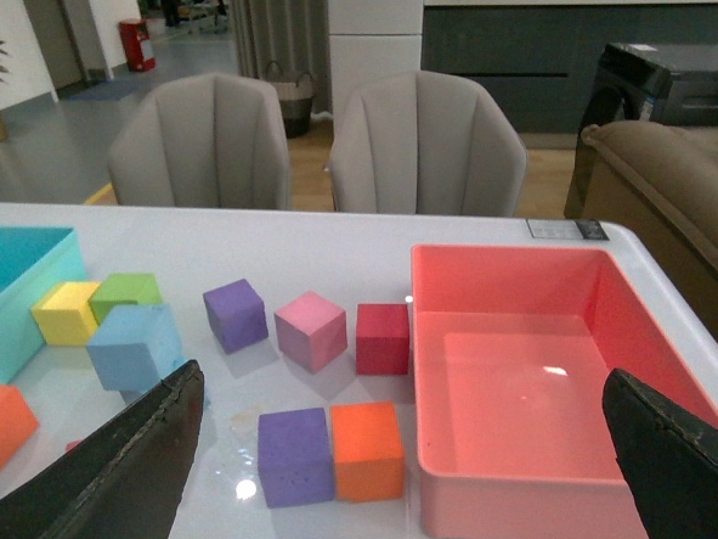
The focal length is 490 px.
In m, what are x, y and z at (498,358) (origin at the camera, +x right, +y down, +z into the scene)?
(0.169, 0.107, 0.582)

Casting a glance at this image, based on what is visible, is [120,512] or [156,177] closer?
[120,512]

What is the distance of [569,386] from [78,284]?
2.018 feet

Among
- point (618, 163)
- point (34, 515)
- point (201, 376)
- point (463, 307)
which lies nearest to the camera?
point (34, 515)

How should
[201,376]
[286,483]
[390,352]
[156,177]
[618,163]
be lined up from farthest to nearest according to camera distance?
[618,163], [156,177], [390,352], [286,483], [201,376]

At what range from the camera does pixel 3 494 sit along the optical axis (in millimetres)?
439

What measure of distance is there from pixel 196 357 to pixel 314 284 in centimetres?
20.5

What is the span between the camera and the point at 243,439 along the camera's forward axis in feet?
1.620

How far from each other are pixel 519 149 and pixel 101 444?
1139mm

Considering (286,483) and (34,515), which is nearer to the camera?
(34,515)

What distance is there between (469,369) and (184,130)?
0.963 meters

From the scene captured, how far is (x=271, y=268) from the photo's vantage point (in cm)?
76.4

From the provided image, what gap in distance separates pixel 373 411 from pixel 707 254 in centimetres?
94.9

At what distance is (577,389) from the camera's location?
53.9cm

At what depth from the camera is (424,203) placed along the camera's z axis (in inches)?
47.63

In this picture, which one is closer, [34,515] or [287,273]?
[34,515]

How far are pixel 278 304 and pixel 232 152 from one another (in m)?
0.630

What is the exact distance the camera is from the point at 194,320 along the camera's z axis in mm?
654

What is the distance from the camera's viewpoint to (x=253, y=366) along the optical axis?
0.582 meters

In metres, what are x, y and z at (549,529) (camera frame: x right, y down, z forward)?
(0.152, 0.208, 0.380)

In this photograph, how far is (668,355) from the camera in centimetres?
44.9

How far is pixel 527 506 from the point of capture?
1.190 feet

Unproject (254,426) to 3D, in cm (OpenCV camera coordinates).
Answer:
(-11.0, 16.5, 50.8)
